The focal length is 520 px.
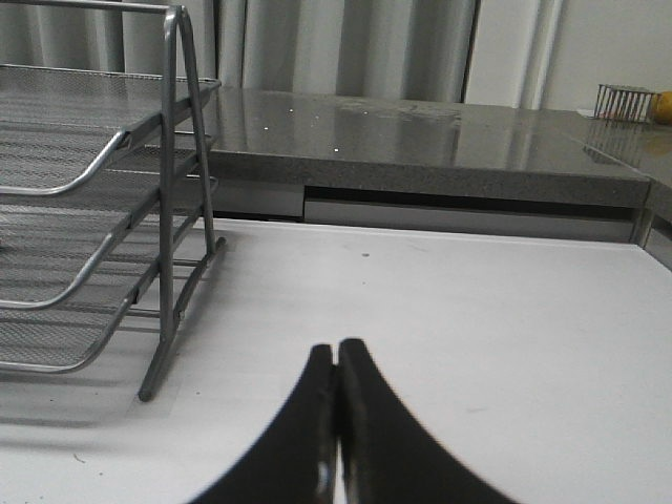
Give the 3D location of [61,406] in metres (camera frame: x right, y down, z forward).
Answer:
(-0.191, 0.118, 0.368)

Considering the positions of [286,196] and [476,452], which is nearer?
[476,452]

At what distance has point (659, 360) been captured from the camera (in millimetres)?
472

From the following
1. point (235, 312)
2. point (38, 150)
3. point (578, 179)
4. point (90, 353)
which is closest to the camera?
point (90, 353)

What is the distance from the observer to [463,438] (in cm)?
36.7

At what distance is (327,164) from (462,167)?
17.7 cm

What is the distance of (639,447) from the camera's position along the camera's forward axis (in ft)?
1.21

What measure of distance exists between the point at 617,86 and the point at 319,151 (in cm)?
78.1

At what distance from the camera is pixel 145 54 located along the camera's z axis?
1230 millimetres

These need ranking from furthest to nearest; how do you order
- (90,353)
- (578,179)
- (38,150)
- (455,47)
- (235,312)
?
(455,47) > (578,179) > (235,312) > (38,150) > (90,353)

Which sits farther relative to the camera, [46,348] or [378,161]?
[378,161]

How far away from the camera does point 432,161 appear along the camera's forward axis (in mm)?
694

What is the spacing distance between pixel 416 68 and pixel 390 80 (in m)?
0.07

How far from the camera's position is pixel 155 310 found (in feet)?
1.51

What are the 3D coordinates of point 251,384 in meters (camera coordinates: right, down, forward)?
(-0.063, 0.113, 0.403)

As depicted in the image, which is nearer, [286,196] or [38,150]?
[38,150]

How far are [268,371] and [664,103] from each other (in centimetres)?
107.9

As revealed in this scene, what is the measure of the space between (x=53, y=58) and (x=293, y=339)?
43.69 inches

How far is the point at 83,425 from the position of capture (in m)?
0.35

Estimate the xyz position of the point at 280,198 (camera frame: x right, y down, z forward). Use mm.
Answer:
(-70, -55, 699)

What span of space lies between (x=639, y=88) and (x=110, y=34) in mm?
1173

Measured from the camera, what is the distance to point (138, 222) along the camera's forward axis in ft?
1.19

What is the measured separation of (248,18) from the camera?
117.4 centimetres
